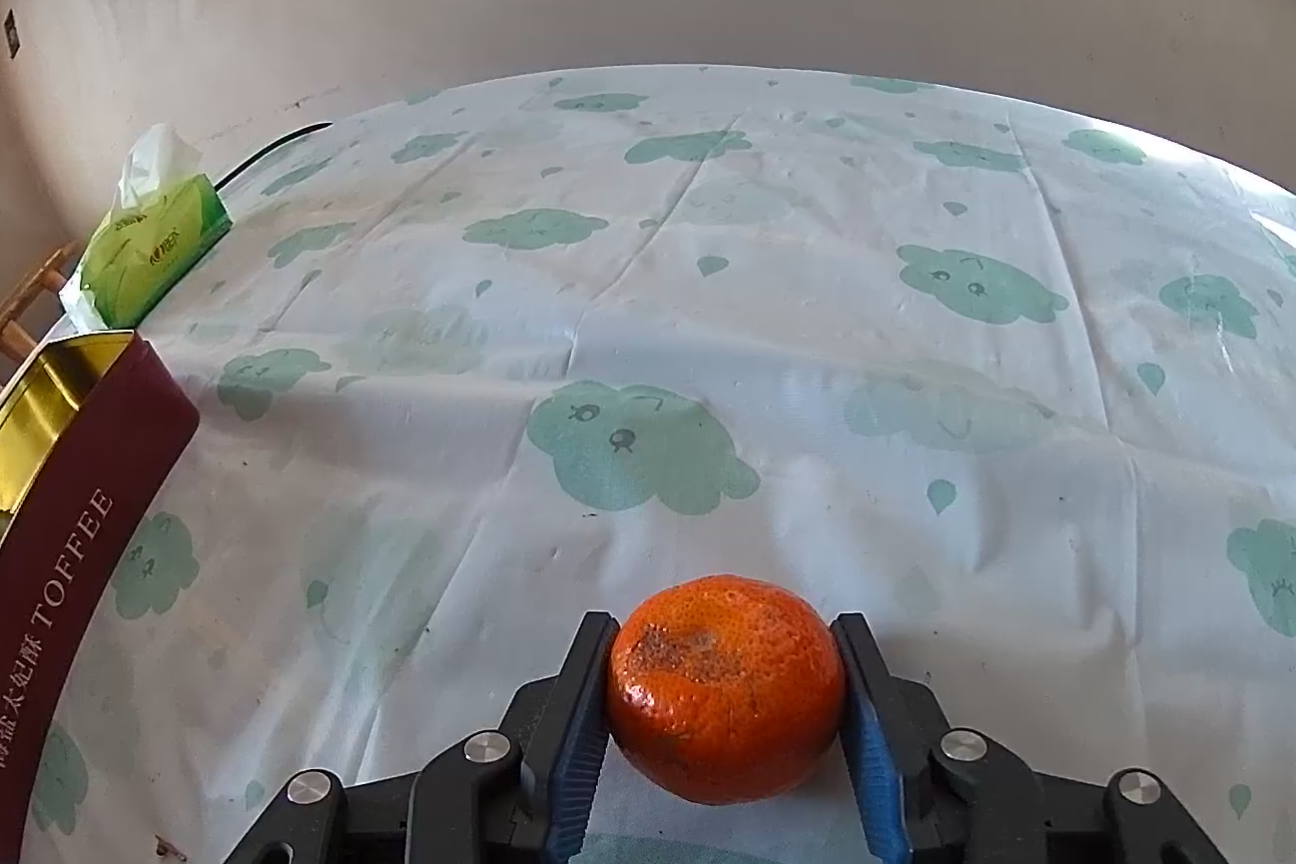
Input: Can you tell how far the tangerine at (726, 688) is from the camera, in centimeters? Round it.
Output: around 9 cm
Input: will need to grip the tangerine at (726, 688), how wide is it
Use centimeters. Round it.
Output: around 4 cm
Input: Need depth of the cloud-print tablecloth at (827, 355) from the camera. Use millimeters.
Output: around 175 mm
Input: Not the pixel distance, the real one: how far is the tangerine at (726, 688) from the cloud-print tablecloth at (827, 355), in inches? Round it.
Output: around 4 in
